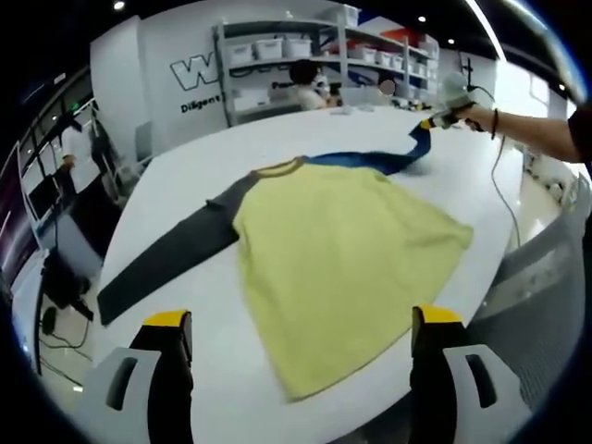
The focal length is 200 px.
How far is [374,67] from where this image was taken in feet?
8.120

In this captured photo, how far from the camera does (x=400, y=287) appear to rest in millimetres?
209

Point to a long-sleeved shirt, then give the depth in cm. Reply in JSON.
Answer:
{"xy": [342, 259], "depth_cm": 25.1}

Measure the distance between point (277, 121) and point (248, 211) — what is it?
0.759 m

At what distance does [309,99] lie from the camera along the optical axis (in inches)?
53.16

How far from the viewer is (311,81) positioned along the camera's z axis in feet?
4.197

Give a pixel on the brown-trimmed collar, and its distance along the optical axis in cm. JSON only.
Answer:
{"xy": [282, 167], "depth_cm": 45.5}

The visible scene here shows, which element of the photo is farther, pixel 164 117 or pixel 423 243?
pixel 164 117

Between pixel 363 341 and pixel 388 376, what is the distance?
1.93 inches

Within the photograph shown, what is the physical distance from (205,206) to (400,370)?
418 mm

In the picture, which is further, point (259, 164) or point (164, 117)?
point (164, 117)

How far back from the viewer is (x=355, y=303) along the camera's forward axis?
0.202 m

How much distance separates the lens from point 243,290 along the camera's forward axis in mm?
227

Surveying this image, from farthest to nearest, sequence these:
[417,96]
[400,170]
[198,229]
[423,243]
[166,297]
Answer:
[417,96]
[400,170]
[198,229]
[423,243]
[166,297]

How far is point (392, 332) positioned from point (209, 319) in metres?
0.210

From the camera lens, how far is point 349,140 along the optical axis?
0.603m

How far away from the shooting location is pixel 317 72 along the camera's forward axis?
1.219 m

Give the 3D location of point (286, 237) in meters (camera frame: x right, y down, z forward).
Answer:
(-0.020, 0.023, 0.289)

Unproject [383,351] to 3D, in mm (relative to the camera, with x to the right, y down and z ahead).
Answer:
(85, 132, 155)

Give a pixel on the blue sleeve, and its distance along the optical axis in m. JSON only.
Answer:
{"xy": [379, 160], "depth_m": 0.446}
